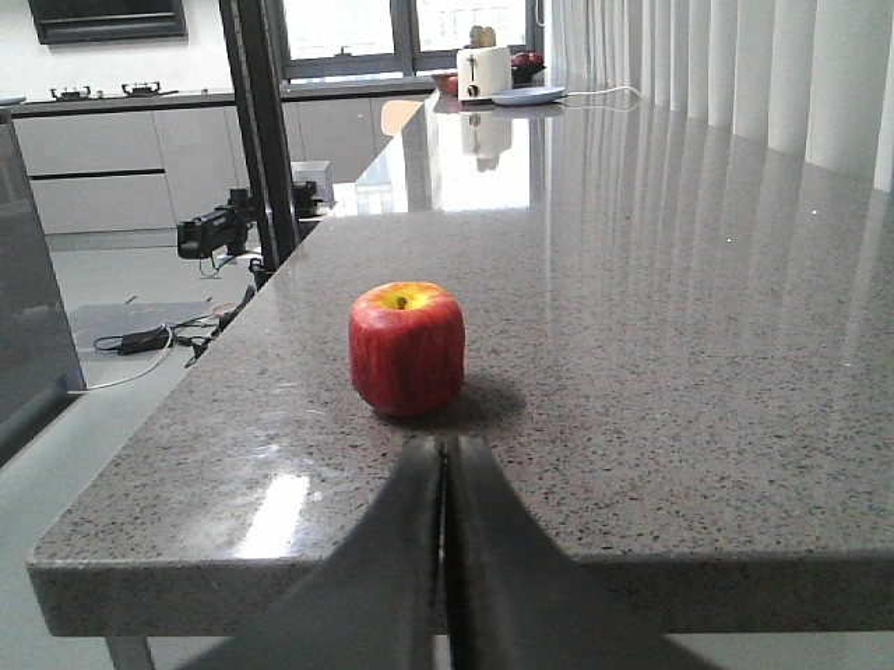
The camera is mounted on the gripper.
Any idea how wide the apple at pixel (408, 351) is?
Approximately 0.06 meters.

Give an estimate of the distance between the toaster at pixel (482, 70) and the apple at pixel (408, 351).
The distance is about 1.96 meters.

